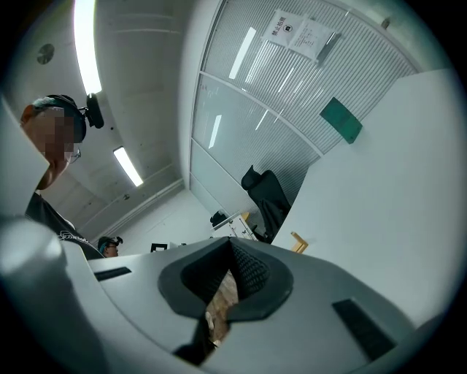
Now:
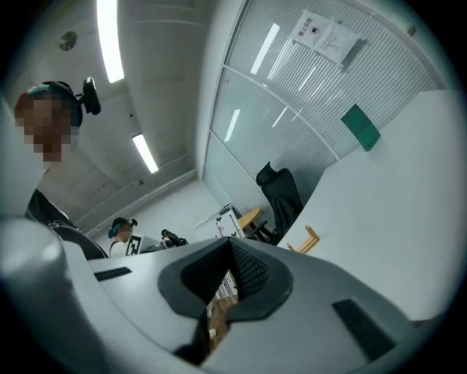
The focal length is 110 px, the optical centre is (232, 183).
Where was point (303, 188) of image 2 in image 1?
[288, 188]
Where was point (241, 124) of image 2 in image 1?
[221, 129]
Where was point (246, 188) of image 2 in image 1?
[233, 193]
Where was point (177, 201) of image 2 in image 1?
[166, 213]
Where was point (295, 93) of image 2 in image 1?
[274, 94]
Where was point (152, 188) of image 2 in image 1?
[139, 201]
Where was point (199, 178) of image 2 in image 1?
[186, 187]
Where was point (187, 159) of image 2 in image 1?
[171, 169]
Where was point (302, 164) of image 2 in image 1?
[285, 164]
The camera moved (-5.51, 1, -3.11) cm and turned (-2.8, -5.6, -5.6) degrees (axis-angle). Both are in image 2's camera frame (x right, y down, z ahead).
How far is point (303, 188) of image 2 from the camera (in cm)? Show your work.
In image 1: (288, 188)
Lens distortion: too large to triangulate
Depth by eye ~ 112.3 cm
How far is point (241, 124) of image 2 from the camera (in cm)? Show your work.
In image 1: (221, 129)
Lens distortion: small
Corrected for the turn = (221, 129) rotated by (2.8, 5.6, 5.6) degrees = (237, 122)
Disparity in x = 237 - 241 = -4 px, too small to triangulate
Depth by eye ~ 135.8 cm
